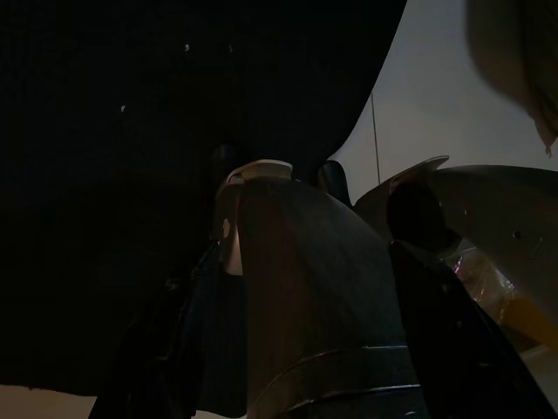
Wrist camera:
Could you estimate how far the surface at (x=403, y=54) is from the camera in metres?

about 0.673 m

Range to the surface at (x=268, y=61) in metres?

about 0.600 m

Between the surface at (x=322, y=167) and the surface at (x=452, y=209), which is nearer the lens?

the surface at (x=452, y=209)

